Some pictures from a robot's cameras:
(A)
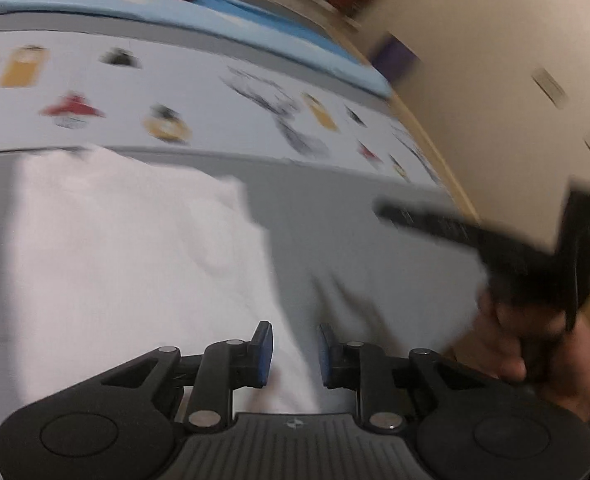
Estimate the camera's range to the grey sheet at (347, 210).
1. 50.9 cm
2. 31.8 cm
1
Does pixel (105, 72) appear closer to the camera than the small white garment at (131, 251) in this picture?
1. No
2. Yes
1
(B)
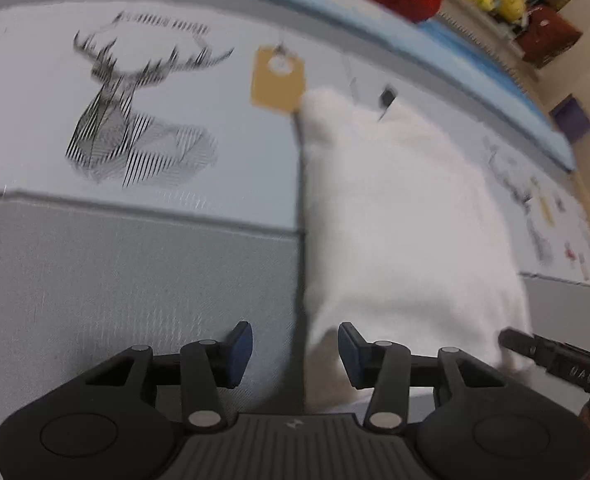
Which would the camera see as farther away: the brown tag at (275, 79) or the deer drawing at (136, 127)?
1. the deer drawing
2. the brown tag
2
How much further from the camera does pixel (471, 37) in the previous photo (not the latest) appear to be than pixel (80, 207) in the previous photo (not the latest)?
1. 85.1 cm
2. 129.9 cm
1
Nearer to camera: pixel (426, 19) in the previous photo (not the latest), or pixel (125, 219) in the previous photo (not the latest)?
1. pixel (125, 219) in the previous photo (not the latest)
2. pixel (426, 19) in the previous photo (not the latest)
1
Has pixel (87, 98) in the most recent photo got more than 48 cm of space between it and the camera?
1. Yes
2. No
2
